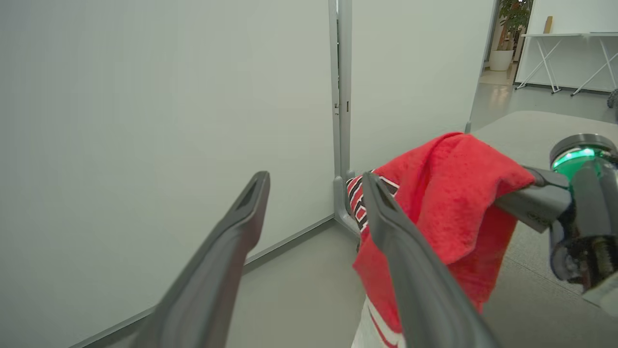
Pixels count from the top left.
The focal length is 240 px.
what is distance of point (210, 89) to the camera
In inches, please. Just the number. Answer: 20.9
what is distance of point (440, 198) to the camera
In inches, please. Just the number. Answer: 5.6
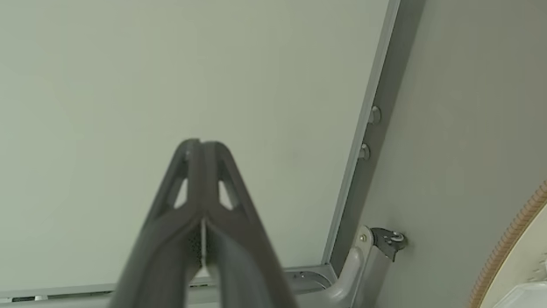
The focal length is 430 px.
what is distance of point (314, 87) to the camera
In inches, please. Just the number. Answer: 31.3
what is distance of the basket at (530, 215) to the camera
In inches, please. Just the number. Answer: 17.2
